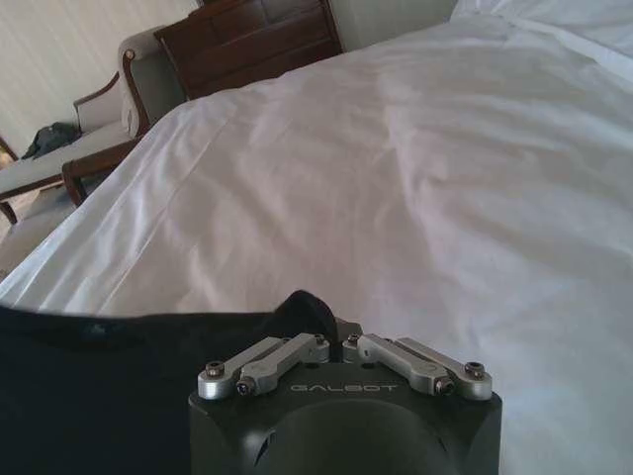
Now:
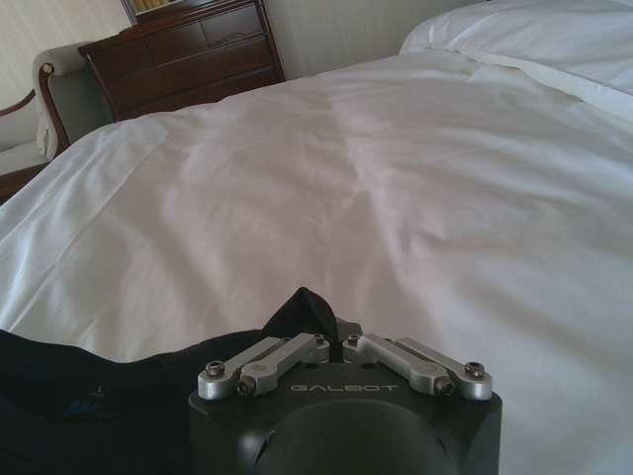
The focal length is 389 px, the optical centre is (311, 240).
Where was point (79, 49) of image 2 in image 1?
[155, 34]
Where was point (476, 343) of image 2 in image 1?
[451, 244]
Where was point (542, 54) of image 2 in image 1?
[569, 19]
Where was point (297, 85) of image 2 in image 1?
[348, 58]
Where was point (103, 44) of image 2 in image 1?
[175, 27]
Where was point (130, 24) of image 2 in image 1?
[197, 6]
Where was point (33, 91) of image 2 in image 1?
[116, 75]
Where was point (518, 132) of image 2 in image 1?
[527, 94]
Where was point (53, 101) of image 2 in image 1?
[135, 84]
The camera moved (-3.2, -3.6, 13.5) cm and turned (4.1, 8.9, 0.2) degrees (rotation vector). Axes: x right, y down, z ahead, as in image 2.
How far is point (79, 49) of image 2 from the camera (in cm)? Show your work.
Same point in image 1: (155, 34)
Lens distortion: small
With the camera's turn undone = (155, 34) rotated by (-4.1, -8.9, -0.2) degrees = (86, 55)
Disparity in x = 86 − 79 = 7 px, too small to triangulate
Estimated depth ≈ 230.7 cm
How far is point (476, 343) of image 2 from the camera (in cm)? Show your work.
Same point in image 1: (451, 244)
Lens distortion: small
With the camera's turn undone = (451, 244) rotated by (-4.1, -8.9, -0.2) degrees = (386, 271)
Disparity in x = 386 − 476 = -90 px
Pixels from centre = 386 − 311 = 75 px
Depth = (focal length × move right − pixels from centre × move ahead) / disparity = (389 × (-3.2) − 75 × 13.5) / (-90) = (-1244.8 − 1012.5) / (-90) = -2257.3 / (-90) = 25.1 cm
